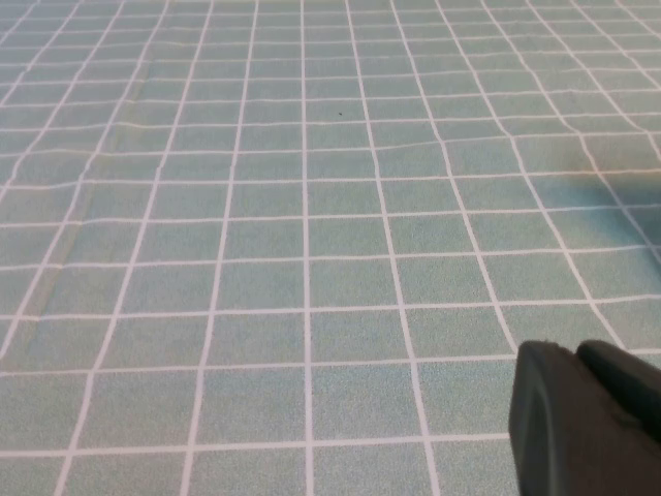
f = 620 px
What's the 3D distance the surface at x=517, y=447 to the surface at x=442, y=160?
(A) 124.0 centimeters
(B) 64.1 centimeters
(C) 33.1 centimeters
(C) 33.1 centimeters
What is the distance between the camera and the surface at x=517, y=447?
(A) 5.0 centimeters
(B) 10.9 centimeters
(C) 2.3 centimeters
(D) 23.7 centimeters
(B) 10.9 centimeters
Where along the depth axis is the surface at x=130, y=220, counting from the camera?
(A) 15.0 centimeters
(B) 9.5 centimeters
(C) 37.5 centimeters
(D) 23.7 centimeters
(C) 37.5 centimeters
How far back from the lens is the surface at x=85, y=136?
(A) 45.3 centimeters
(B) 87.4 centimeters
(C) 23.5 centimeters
(A) 45.3 centimeters
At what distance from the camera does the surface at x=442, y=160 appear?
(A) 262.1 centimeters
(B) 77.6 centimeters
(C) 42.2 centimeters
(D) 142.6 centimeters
(C) 42.2 centimeters
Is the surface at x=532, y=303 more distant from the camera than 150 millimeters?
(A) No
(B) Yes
(B) Yes
